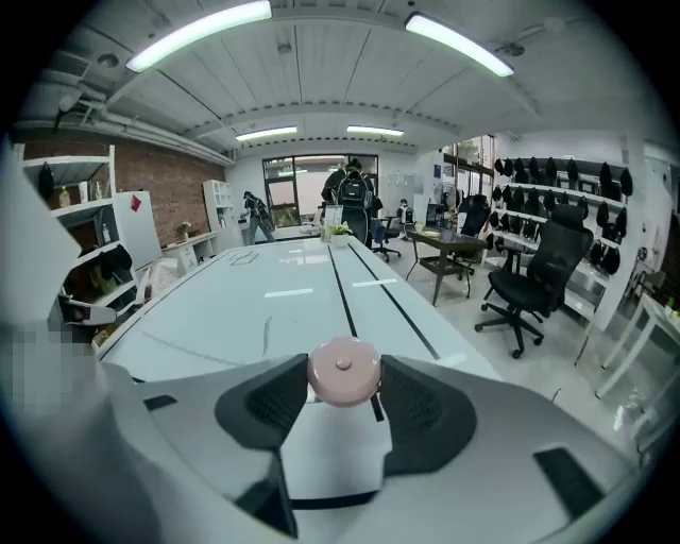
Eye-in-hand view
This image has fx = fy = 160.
Input: how far apart the spot at pixel [224, 197] and the pink tape measure at [343, 369]
I need it in m.
Output: 4.97 metres
Input: The spot at pixel [287, 154] or the pink tape measure at [343, 369], farther from camera?
Output: The spot at pixel [287, 154]
Input: what's the real distance the spot at pixel [435, 166] to the spot at pixel [448, 153]
I need it in m.
Output: 1.14 metres
Input: Okay, the spot at pixel [384, 267] versus the spot at pixel [435, 166]: which one's closer to the camera?
Output: The spot at pixel [384, 267]
Input: How long would a straight line from the spot at pixel [384, 267] to the spot at pixel [287, 154] be? I need it in m.
Output: 5.25 metres
Input: The spot at pixel [483, 265] is how far from the spot at pixel [475, 343]? I need it in m.
Output: 2.20 metres
